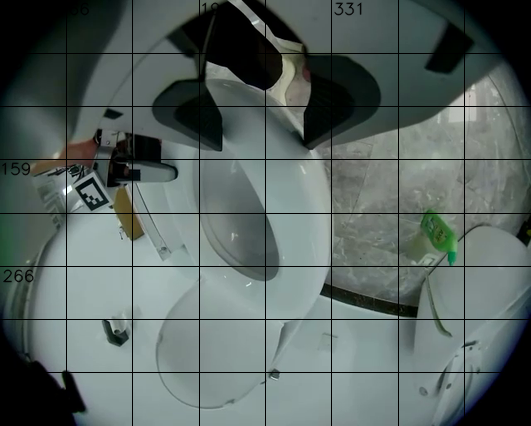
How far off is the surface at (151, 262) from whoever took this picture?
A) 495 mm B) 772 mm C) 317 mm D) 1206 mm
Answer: B) 772 mm
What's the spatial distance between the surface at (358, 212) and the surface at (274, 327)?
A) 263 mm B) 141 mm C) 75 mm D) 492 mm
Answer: D) 492 mm
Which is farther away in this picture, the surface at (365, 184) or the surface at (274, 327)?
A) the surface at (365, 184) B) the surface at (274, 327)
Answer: A) the surface at (365, 184)
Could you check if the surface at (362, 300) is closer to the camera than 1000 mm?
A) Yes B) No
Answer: A) Yes
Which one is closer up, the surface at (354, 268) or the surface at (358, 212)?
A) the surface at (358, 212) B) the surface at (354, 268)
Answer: A) the surface at (358, 212)
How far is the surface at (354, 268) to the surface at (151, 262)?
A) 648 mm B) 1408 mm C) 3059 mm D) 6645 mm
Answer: B) 1408 mm
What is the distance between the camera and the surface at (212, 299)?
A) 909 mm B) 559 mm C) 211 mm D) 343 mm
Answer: D) 343 mm
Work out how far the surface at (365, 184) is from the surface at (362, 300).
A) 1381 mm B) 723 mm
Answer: B) 723 mm
